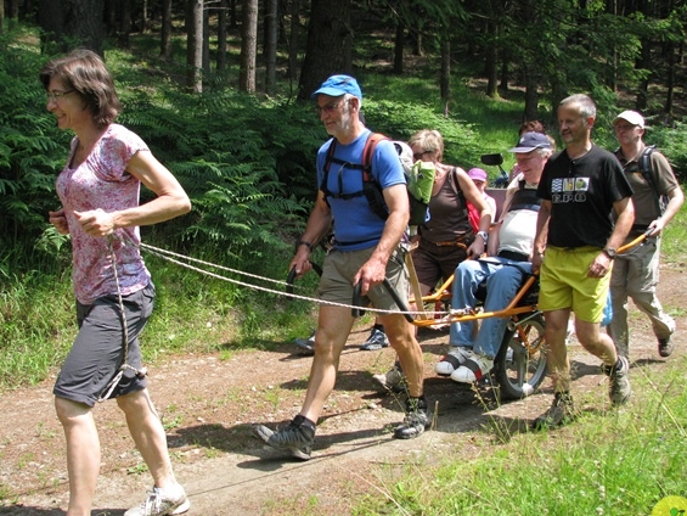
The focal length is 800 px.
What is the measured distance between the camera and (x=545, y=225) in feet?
19.6

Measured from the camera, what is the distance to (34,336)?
7.18 m

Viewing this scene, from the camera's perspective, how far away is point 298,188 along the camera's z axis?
10720 mm

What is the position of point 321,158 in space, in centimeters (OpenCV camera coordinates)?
(-15, -66, 532)

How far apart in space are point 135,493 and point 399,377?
2.51m

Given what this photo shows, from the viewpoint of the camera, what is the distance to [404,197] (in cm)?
501

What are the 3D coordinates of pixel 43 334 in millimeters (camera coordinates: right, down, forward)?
(-2752, 696, 7276)

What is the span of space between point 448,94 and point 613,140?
1141cm

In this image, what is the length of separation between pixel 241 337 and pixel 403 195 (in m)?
3.75

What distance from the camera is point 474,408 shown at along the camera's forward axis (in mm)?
6226

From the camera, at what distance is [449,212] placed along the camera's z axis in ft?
24.6

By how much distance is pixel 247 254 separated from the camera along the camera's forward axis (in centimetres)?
918

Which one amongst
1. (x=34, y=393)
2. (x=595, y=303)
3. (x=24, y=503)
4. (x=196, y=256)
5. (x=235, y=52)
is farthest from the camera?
(x=235, y=52)

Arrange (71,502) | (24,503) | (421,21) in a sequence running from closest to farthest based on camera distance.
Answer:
(71,502) < (24,503) < (421,21)

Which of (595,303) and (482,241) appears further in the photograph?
(482,241)

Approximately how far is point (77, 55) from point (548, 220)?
3.34m

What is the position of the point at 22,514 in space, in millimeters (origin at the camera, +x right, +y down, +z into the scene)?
(-1793, 1430, 4426)

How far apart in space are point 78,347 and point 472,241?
4.51 m

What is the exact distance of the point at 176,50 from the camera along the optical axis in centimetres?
3693

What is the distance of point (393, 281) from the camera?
17.5 feet

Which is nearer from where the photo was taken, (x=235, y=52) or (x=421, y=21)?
(x=421, y=21)

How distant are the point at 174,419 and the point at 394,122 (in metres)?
8.61
